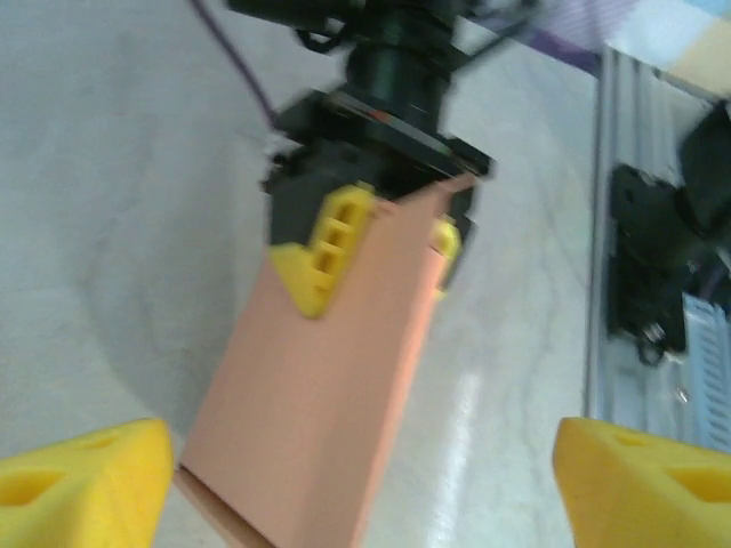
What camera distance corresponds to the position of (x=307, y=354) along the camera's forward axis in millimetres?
197

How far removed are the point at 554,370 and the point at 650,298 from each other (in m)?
0.117

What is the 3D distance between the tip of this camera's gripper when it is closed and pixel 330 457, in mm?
79

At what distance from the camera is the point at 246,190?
0.351 m

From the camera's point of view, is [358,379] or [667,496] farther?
[358,379]

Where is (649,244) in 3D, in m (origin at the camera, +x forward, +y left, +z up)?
(0.384, -0.251, 0.026)

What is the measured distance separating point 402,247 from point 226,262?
18.3cm

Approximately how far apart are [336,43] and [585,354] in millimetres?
295

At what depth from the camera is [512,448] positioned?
1.015ft

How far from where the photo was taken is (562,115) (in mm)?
493

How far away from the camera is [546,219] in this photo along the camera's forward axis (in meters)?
0.415

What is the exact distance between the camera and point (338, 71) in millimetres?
437

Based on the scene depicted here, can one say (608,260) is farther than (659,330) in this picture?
Yes

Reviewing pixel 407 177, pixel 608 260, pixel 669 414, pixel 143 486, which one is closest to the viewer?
pixel 143 486

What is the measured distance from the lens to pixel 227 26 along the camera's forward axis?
0.429m

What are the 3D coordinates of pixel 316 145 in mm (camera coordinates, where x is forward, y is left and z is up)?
(206, 19, 60)

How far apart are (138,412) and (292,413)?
130 millimetres

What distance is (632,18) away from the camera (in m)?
0.547

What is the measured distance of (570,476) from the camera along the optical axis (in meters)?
0.087

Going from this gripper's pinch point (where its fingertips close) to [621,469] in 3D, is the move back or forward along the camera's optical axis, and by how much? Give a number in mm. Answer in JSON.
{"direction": "back", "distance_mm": 22}

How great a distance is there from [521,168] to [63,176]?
1.287 feet

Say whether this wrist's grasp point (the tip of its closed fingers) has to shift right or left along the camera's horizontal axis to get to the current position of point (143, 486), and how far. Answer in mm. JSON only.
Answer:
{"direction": "left", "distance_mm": 41}

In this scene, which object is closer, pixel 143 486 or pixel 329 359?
pixel 143 486

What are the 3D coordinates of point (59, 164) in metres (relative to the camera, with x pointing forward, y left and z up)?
(0.323, 0.218, 0.081)

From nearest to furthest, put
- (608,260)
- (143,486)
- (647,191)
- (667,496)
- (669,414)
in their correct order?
(667,496), (143,486), (669,414), (608,260), (647,191)

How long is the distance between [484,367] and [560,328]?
82 millimetres

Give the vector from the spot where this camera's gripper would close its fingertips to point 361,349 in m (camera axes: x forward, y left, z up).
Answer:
(0.081, 0.000, 0.006)
